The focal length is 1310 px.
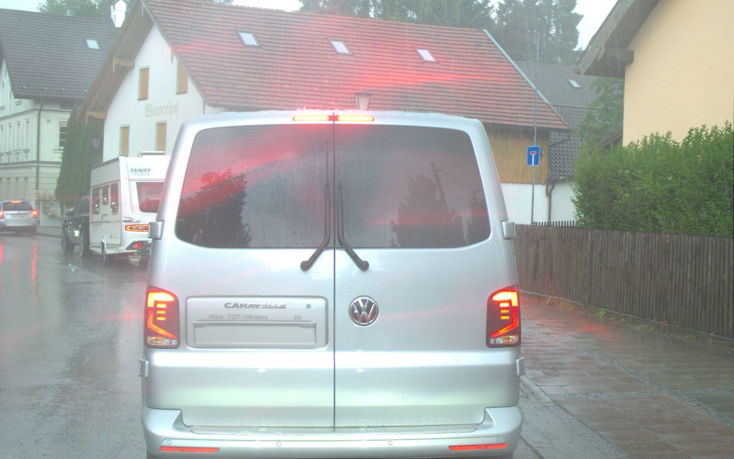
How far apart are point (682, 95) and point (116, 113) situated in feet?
125

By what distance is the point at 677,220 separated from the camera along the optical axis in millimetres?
14888

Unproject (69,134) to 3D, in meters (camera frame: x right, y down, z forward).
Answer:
(-15.81, -4.81, 70.24)

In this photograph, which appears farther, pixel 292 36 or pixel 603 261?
pixel 292 36

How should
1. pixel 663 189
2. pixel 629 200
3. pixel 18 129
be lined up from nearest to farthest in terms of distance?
pixel 663 189
pixel 629 200
pixel 18 129

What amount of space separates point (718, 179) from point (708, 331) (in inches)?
62.2

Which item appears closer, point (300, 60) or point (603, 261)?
point (603, 261)

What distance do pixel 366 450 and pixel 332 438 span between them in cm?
17

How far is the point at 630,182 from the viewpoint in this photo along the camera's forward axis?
1642 cm

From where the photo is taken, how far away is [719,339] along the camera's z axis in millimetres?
13351

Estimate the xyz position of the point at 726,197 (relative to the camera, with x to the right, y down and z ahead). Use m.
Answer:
(3.76, -0.28, 13.61)

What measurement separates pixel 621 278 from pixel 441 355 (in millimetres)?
10823

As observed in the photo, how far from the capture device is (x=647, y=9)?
22.1m

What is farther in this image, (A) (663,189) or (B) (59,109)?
(B) (59,109)

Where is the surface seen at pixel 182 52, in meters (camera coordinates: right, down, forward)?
(-7.04, -6.61, 50.67)

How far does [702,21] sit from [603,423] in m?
16.6

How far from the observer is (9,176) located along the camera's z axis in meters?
79.1

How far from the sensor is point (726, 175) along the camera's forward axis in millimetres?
13711

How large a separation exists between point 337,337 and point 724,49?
1631cm

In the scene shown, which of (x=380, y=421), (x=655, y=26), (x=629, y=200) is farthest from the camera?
(x=655, y=26)

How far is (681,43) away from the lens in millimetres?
21810

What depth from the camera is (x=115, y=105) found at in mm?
56230

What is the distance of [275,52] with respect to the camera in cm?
4976
